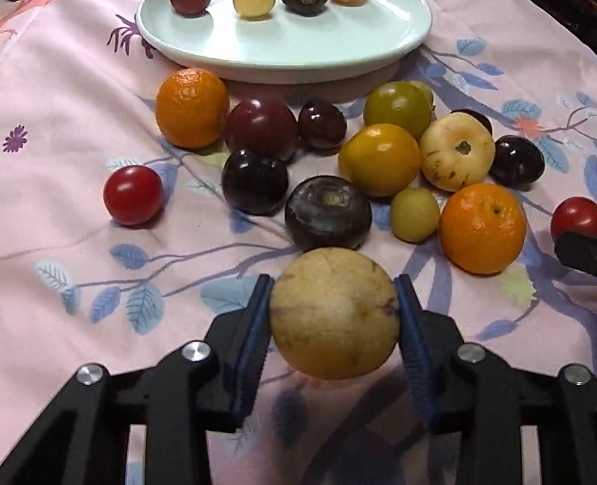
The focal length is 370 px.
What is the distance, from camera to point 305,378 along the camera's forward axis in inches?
5.08

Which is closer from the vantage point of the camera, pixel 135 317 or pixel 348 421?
pixel 348 421

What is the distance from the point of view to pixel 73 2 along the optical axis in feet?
1.02

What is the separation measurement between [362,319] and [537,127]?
234 millimetres

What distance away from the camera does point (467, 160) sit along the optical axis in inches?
6.90

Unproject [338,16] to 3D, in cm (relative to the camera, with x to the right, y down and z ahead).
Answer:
(3.4, -20.4, 28.5)

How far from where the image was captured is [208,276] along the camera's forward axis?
0.540 feet

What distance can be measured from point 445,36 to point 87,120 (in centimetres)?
31.3

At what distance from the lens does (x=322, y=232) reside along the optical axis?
0.16 m

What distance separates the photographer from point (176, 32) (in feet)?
0.84

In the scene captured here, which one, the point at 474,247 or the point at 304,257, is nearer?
the point at 304,257

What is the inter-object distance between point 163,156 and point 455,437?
204 mm

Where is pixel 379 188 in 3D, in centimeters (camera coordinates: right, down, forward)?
(4.0, -2.6, 17.6)

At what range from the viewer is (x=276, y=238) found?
17.6 cm

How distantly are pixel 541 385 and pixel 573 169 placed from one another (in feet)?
0.70

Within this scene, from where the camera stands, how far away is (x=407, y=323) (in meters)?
0.09

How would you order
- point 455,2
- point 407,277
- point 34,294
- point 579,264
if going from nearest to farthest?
point 407,277, point 579,264, point 34,294, point 455,2

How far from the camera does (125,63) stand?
0.25 m

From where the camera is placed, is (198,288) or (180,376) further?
(198,288)

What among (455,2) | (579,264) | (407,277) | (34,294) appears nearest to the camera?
(407,277)

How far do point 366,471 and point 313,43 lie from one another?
0.28m

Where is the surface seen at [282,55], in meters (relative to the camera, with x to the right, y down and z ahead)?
(-0.014, -0.139, 0.249)

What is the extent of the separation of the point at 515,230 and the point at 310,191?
9.9 centimetres
